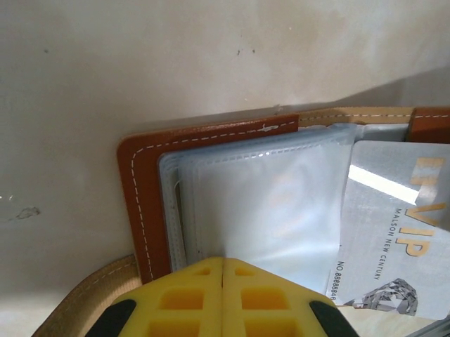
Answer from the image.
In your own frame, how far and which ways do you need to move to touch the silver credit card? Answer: 69 millimeters to the right, then 3 millimeters up, then 18 millimeters forward.
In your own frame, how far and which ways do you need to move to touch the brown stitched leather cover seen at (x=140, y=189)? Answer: 24 millimeters to the left, then 32 millimeters up, then 0 millimeters forward.
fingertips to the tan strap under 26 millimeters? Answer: No.
